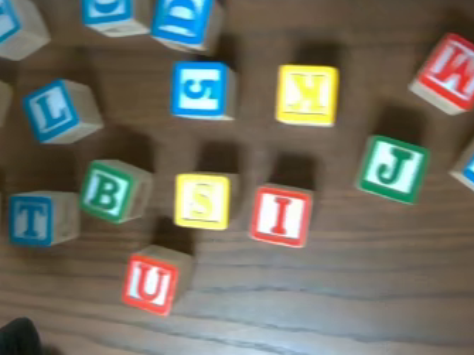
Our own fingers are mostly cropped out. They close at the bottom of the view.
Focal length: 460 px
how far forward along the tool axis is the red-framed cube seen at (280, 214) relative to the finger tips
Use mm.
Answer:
roughly 150 millimetres
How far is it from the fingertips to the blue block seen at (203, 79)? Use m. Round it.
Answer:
roughly 0.19 metres
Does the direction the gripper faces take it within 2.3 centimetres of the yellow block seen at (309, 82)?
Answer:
no
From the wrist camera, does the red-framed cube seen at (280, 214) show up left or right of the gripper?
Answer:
right
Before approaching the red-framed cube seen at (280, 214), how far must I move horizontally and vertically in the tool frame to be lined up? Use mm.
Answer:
16 millimetres to the right, then 52 millimetres down
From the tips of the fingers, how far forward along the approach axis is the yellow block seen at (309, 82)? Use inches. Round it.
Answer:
roughly 7 inches
